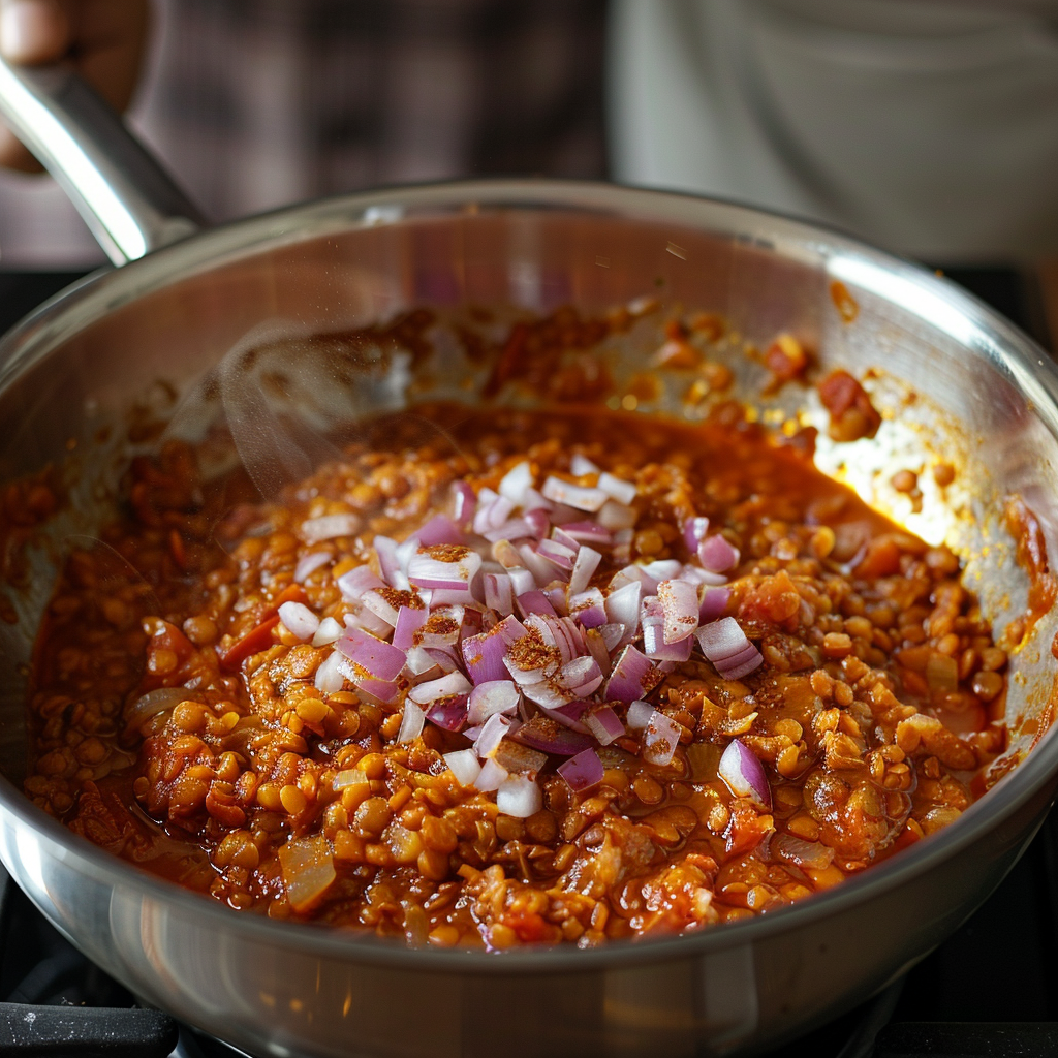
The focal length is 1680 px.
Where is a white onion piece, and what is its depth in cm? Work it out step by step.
Pixel: (745, 775)
Endpoints: (727, 745), (769, 810)
Span in the image = sqrt((769 - 727)^2 + (810 - 745)^2) = 77 px
Physical span: about 1.8 cm
Depth = focal length * physical span / span in the image = 1680 * 1.8 / 77 = 39.3 cm
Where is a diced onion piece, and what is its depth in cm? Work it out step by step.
Pixel: (306, 870)
Endpoints: (303, 910), (309, 838)
Span in the image = sqrt((309 - 303)^2 + (910 - 838)^2) = 72 px
Physical span: about 1.6 cm
Depth = focal length * physical span / span in the image = 1680 * 1.6 / 72 = 37.3 cm
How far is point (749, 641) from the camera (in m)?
0.417
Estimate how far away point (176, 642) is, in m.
0.433
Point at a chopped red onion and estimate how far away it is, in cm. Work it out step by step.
Pixel: (553, 737)
Endpoints: (518, 729), (590, 746)
Span in the image = sqrt((590 - 518)^2 + (746 - 729)^2) = 74 px
Physical span: about 1.8 cm
Depth = focal length * physical span / span in the image = 1680 * 1.8 / 74 = 40.9 cm
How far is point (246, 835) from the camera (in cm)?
38.4
